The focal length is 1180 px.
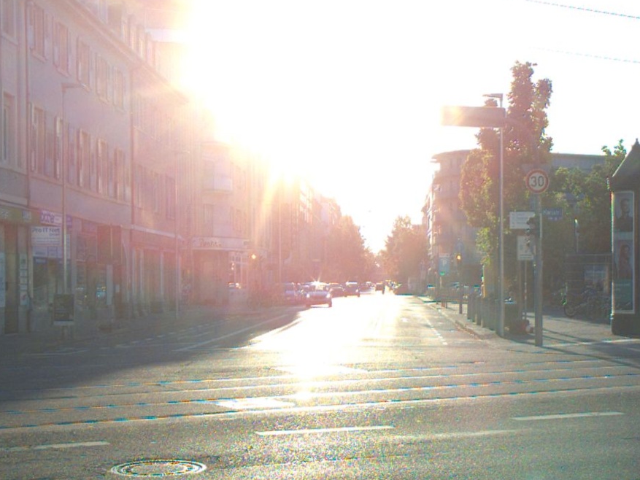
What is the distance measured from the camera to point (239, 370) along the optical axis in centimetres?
2016

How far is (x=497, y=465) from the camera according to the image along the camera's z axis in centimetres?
959

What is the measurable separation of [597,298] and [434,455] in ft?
123

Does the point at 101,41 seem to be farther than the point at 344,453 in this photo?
Yes

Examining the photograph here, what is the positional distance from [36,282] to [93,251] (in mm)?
7707

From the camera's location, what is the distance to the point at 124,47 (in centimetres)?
5114

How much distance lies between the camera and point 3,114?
120ft

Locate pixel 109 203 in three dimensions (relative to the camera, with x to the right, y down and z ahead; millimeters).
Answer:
(-8602, -1379, 49510)

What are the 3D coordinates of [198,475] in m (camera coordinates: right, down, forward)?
(-0.96, 1.78, 9.41)

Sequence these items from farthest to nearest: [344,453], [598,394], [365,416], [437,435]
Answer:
1. [598,394]
2. [365,416]
3. [437,435]
4. [344,453]

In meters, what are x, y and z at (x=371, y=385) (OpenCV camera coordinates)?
(0.74, 2.00, 16.94)

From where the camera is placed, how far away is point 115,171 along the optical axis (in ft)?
167

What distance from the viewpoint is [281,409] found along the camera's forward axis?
1393cm

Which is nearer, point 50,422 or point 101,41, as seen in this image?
point 50,422

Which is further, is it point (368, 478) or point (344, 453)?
point (344, 453)

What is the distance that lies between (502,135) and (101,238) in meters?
14.1

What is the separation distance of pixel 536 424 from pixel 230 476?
4.23 metres

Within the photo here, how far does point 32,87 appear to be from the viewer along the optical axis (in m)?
39.3

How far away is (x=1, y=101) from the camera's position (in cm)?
3646

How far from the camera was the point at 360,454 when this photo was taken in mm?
10320

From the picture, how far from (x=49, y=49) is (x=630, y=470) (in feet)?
115

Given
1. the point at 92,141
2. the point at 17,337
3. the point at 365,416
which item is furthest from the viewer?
the point at 92,141

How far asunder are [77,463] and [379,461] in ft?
8.31
